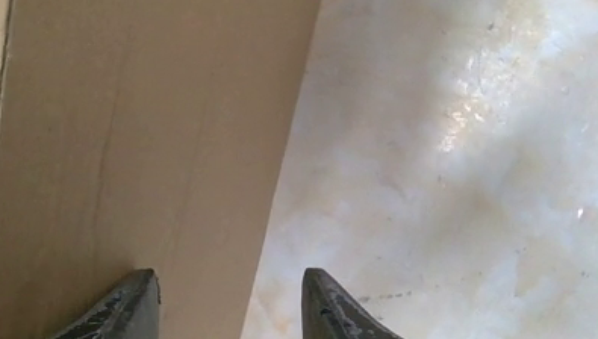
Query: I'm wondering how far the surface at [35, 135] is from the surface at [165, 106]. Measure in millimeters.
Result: approximately 44mm
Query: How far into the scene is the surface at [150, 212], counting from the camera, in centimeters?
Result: approximately 17.0cm
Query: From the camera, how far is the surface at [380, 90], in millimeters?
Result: approximately 226mm
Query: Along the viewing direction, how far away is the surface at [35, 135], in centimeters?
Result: approximately 12.2cm
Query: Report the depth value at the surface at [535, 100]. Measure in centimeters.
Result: approximately 20.8cm
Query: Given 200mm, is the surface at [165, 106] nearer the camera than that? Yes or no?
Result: yes
